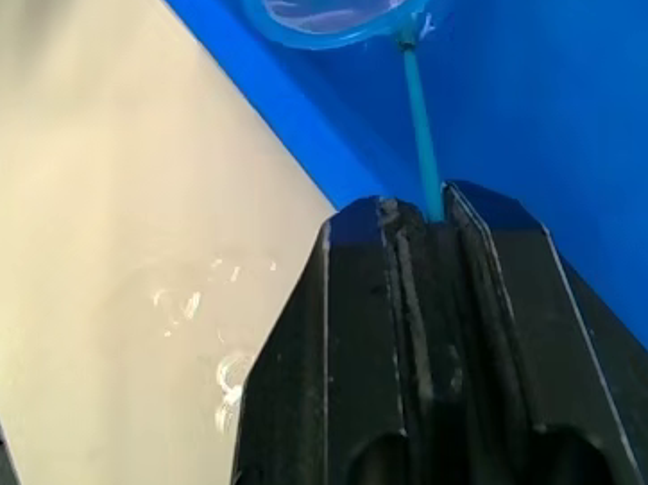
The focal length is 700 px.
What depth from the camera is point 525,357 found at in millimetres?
60

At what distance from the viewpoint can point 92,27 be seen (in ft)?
1.10

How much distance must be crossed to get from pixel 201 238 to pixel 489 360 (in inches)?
8.38

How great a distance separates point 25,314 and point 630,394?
0.29 metres

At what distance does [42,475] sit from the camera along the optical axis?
273 mm

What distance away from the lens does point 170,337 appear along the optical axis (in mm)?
261

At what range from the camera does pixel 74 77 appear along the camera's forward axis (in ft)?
1.09

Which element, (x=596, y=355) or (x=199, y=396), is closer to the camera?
(x=596, y=355)

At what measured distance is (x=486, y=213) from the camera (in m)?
0.08

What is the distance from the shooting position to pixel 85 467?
0.867 feet

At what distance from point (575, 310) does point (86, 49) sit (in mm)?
318

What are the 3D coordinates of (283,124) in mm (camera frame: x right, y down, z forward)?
(-10, -30, 178)

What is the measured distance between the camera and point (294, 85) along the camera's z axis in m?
0.18

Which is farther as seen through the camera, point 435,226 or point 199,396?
point 199,396

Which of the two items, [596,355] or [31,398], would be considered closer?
[596,355]

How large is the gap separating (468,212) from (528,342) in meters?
0.02

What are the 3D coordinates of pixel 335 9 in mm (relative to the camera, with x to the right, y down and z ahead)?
(3, -55, 163)

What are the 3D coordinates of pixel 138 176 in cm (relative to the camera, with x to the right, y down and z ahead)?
(-7.6, -2.8, 29.3)

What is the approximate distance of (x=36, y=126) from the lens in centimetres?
33.6

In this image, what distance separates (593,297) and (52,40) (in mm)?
342

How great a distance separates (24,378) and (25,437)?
0.02 m
